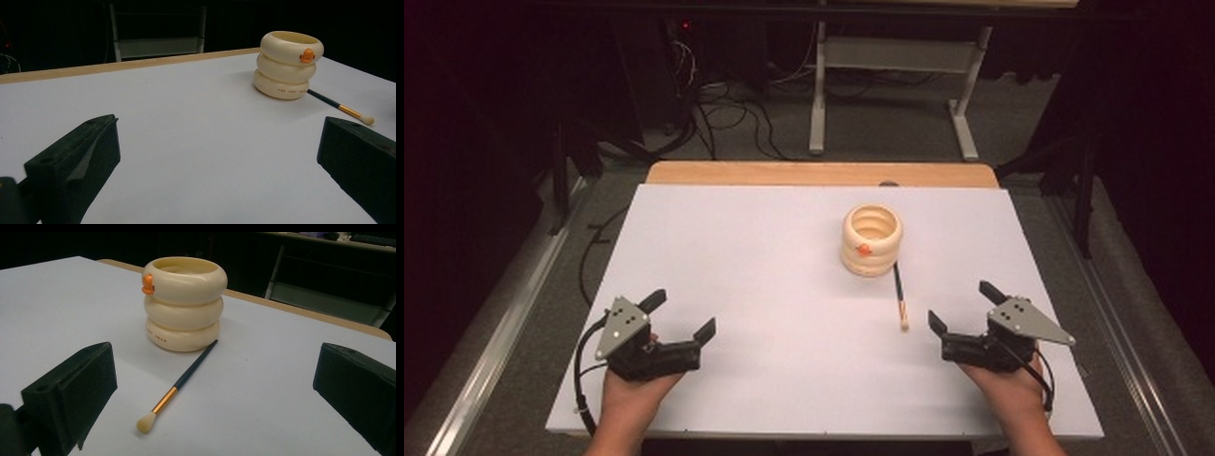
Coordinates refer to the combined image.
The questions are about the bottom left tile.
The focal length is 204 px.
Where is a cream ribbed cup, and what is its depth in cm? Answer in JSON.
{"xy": [184, 302], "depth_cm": 21.7}
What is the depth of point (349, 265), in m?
1.305
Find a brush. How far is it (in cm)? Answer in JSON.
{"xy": [181, 384], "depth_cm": 20.9}
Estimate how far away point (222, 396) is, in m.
0.208
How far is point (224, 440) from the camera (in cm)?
17.0
